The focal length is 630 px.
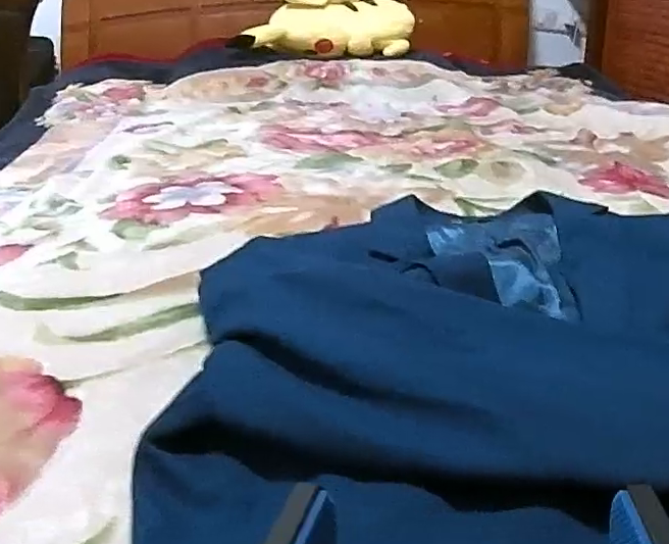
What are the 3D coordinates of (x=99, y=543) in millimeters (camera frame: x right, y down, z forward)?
(-108, 112, 242)

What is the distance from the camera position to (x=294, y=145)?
0.93 metres

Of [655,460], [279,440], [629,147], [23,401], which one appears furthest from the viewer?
[629,147]

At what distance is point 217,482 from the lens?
25.5 cm

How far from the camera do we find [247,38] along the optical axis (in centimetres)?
154.0

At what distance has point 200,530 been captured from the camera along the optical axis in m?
0.23

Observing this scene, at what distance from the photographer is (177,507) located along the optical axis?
0.24 metres

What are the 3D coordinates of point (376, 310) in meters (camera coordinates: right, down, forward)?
(0.023, 0.021, 0.336)

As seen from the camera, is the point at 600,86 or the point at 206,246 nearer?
the point at 206,246

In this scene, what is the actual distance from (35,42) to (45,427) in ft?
5.63

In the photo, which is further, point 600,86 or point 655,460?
point 600,86

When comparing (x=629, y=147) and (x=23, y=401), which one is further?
(x=629, y=147)

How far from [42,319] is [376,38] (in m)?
1.39

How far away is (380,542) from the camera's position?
0.21 metres

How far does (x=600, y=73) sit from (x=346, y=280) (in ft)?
4.97

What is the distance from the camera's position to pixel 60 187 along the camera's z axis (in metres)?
0.80

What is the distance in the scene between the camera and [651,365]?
289mm

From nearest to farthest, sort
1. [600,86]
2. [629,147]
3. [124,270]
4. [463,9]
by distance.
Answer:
1. [124,270]
2. [629,147]
3. [600,86]
4. [463,9]

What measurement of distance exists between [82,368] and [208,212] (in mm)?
293

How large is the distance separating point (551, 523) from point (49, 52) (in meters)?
1.92

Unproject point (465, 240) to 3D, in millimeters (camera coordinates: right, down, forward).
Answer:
(111, -27, 526)

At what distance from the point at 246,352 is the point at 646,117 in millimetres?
929

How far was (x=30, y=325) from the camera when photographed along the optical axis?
42.8 centimetres
